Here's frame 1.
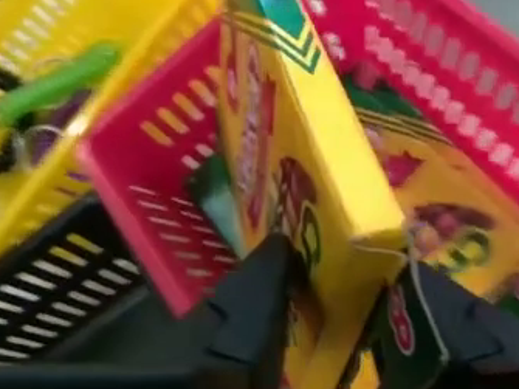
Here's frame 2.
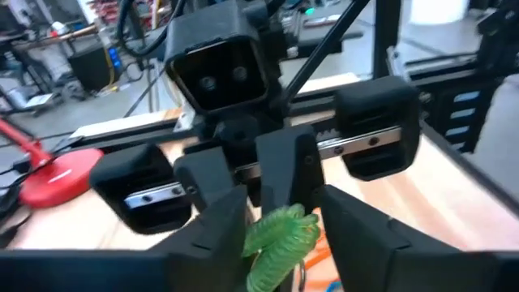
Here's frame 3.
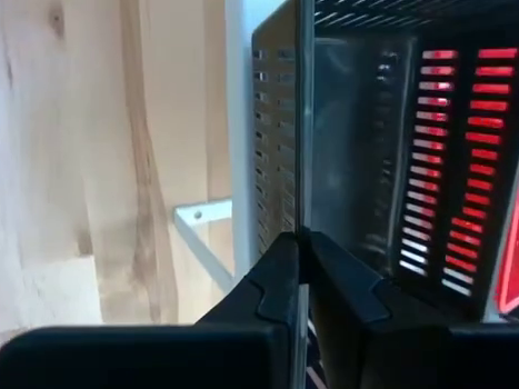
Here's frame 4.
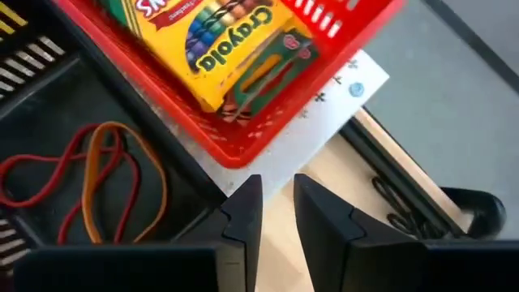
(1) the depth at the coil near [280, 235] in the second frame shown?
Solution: about 9.9 centimeters
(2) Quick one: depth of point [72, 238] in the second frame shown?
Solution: about 38.1 centimeters
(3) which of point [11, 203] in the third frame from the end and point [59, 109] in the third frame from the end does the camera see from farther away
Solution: point [59, 109] in the third frame from the end
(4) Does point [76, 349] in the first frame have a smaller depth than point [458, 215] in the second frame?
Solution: yes
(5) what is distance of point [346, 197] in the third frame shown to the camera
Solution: about 20.0 centimeters
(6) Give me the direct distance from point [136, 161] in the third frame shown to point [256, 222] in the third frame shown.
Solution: about 14.9 centimeters
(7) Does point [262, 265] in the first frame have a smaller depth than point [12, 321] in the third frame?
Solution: yes
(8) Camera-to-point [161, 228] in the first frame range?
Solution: about 15.1 centimeters
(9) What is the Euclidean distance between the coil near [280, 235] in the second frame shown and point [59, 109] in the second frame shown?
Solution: about 478.1 centimeters
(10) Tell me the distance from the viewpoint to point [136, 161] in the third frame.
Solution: about 26.4 centimeters
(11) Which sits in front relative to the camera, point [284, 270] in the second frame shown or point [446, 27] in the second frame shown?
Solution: point [284, 270] in the second frame shown
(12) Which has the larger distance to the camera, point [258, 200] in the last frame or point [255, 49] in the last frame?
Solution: point [255, 49] in the last frame
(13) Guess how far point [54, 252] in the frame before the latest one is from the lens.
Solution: about 25.4 centimeters
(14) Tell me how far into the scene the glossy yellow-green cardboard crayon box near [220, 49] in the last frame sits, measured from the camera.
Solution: about 14.6 centimeters
